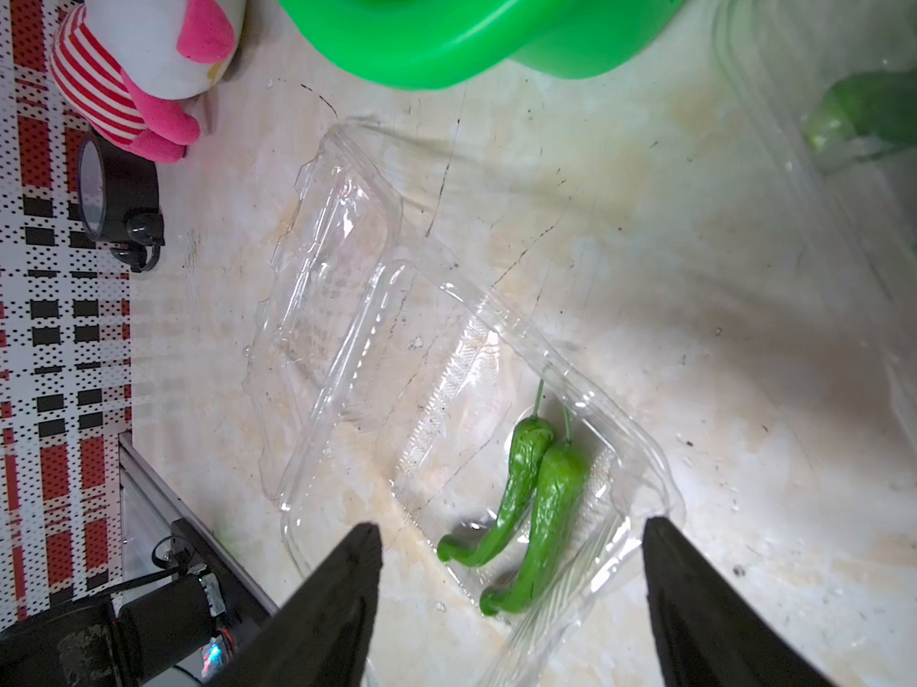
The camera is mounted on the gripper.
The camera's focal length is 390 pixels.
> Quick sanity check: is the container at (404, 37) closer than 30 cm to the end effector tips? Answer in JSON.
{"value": true}
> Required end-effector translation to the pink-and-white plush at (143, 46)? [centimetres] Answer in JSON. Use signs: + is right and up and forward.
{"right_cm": -23.9, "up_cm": 12.9, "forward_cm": 24.2}
